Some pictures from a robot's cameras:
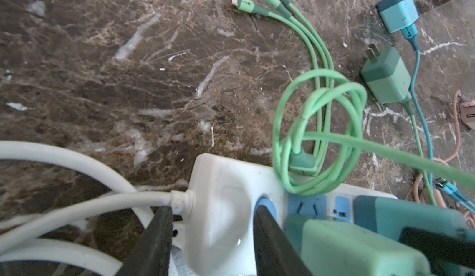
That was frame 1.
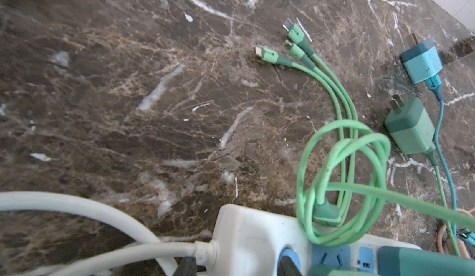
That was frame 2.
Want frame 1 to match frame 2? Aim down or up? up
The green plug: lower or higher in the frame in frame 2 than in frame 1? lower
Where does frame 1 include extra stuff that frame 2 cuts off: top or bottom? bottom
